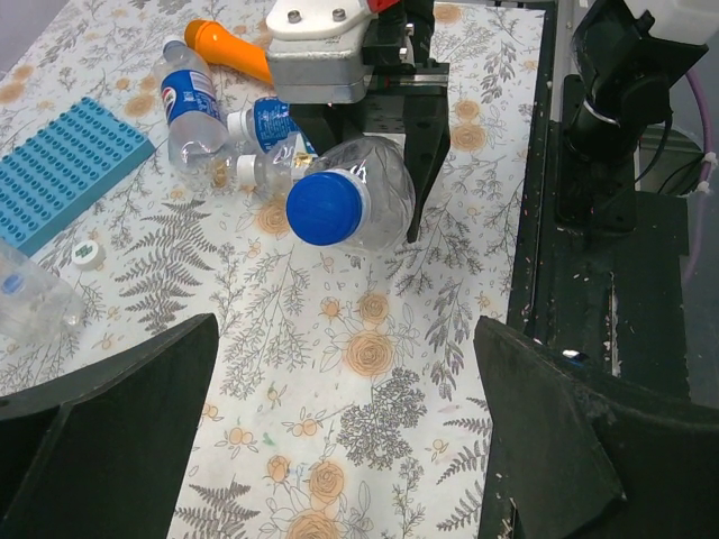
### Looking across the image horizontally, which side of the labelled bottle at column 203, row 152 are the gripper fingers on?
Right.

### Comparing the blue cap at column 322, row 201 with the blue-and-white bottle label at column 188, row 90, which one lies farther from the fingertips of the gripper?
The blue-and-white bottle label.

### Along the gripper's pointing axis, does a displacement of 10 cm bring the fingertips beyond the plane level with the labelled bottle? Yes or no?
No.

